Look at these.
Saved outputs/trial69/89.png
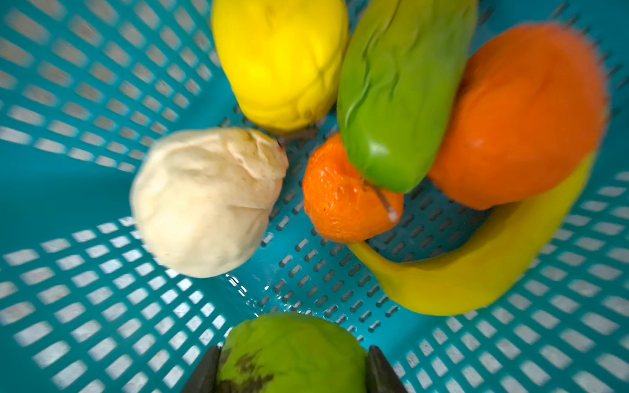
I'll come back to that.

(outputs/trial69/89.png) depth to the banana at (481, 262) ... 5.3 inches.
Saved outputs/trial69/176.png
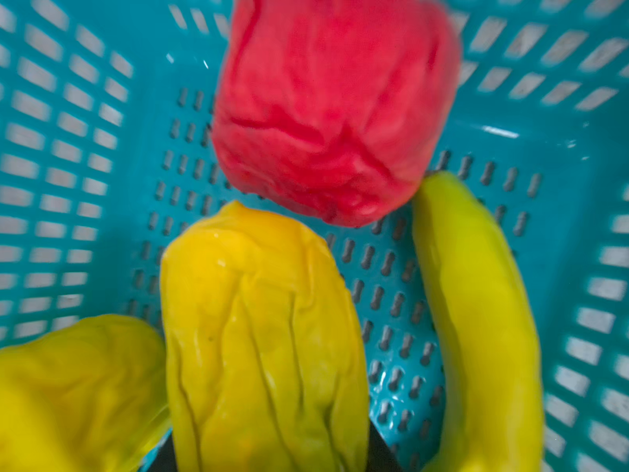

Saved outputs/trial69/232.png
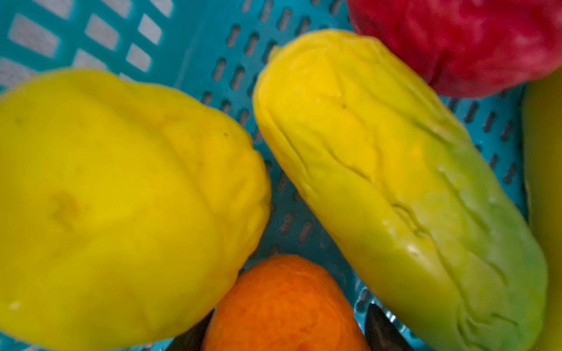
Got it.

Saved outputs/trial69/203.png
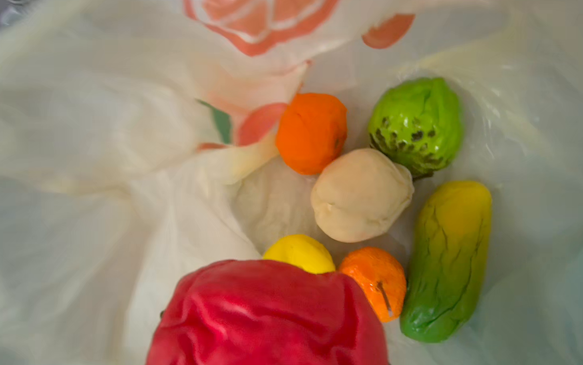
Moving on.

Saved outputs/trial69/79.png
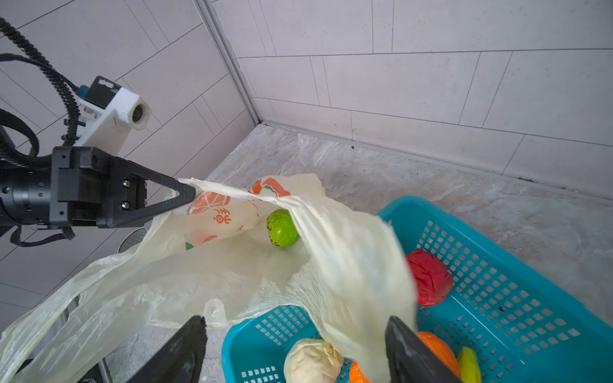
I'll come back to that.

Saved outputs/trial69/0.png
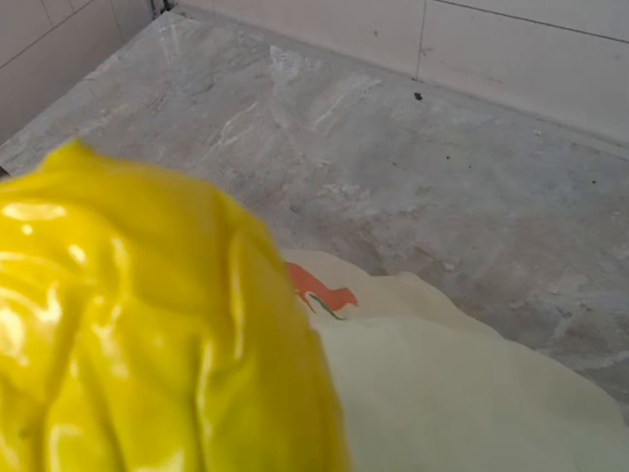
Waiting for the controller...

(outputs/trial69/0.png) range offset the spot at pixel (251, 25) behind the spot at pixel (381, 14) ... 4.9 inches.
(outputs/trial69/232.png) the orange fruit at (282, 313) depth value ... 2.7 inches.
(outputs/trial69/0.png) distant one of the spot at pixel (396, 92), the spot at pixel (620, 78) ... The spot at pixel (396, 92).
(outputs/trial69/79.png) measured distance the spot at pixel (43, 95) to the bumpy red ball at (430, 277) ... 31.0 inches.
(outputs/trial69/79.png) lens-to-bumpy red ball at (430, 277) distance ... 11.4 inches.
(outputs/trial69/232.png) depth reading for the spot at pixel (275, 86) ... 2.5 inches.
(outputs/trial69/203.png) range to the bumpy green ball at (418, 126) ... 8.1 inches.
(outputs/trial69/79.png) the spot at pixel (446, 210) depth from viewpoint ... 16.1 inches.
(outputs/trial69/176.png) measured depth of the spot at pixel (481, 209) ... 3.9 inches.
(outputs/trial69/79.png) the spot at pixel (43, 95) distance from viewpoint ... 17.6 inches.
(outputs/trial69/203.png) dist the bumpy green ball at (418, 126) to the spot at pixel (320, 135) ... 2.8 inches.
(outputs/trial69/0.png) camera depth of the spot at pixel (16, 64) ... 26.8 inches.
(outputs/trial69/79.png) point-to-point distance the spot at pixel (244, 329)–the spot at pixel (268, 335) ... 2.0 inches.
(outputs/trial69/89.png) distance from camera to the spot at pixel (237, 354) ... 2.7 inches.
